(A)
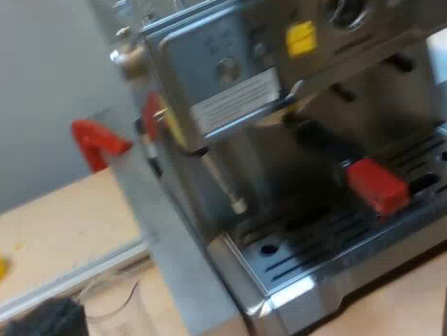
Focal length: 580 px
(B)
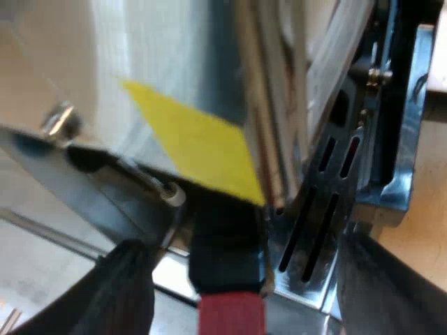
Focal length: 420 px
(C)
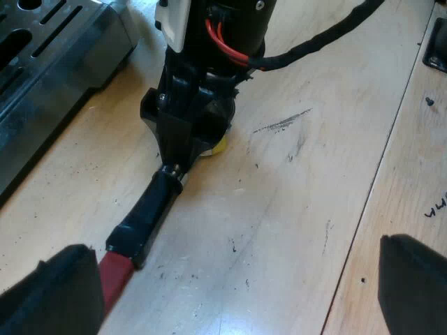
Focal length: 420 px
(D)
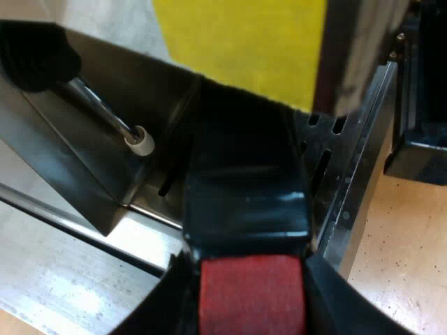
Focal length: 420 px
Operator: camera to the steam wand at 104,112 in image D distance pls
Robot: Approx. 19.0 cm.
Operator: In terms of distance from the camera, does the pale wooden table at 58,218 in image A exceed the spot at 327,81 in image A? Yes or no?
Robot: Yes.
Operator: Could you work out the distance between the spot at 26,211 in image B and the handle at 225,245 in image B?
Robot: Approx. 24.4 cm.
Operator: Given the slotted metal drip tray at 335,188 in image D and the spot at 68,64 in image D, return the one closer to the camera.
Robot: The spot at 68,64 in image D.
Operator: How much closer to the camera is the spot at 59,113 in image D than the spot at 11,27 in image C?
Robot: 16.0 cm.
